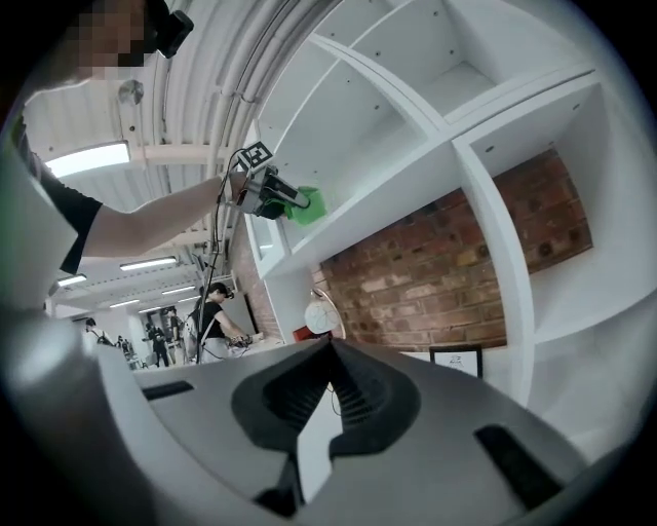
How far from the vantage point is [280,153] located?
0.42 m

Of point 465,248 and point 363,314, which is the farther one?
point 363,314

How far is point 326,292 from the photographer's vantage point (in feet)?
2.79

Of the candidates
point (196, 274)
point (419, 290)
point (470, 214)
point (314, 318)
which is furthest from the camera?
point (196, 274)

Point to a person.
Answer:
(210, 320)

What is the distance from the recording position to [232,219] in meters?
2.44

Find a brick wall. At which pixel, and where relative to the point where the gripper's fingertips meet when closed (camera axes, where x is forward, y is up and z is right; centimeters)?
(431, 268), offset (33.4, 3.2, 32.5)

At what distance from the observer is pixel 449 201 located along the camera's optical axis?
1.200ft

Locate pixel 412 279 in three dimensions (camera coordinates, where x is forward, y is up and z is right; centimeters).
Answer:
(49.3, -6.1, 27.7)

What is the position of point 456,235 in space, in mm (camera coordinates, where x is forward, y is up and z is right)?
(370, 75, 358)

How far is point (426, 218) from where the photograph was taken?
1.392 ft

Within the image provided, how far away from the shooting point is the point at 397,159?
0.39 m

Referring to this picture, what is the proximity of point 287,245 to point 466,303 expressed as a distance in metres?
0.56

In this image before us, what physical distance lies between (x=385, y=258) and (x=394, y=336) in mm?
324

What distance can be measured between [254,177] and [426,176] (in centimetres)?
32.1

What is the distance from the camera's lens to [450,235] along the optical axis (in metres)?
0.38

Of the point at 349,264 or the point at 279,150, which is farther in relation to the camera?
the point at 349,264

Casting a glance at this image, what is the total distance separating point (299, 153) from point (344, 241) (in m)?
0.34

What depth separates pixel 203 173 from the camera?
1.62 m
